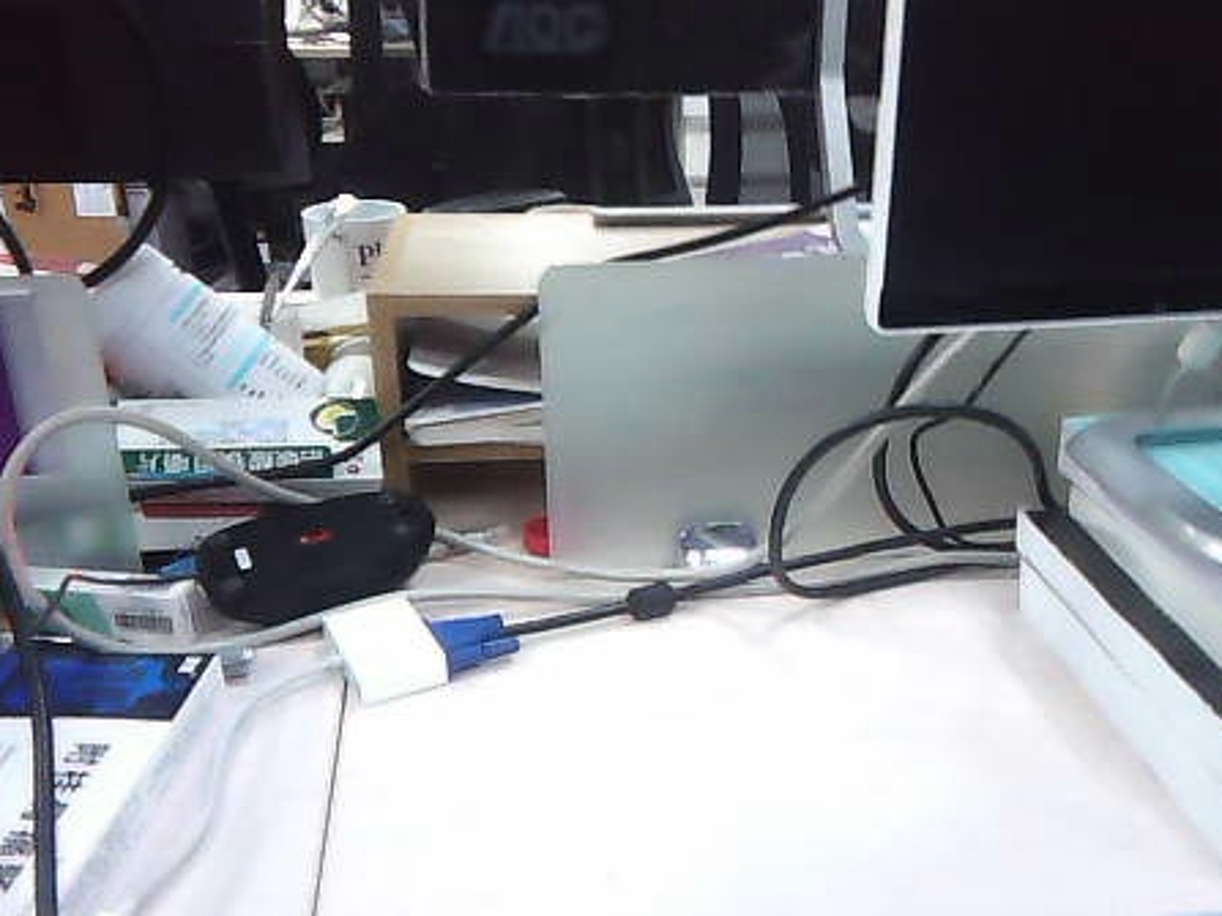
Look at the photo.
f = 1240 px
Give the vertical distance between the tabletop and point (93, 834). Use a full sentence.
Relative to the tabletop, the height of point (93, 834) is 2.1 cm.
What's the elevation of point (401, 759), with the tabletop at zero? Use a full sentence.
Relative to the tabletop, the height of point (401, 759) is 0.0 cm.
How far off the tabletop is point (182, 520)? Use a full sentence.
Measured up from the tabletop, point (182, 520) is at 3.3 cm.
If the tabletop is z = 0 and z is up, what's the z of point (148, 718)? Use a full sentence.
Measured up from the tabletop, point (148, 718) is at 2.1 cm.
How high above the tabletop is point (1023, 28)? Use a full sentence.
Relative to the tabletop, the height of point (1023, 28) is 26.7 cm.
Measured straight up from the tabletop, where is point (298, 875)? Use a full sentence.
Relative to the tabletop, the height of point (298, 875) is 0.0 cm.
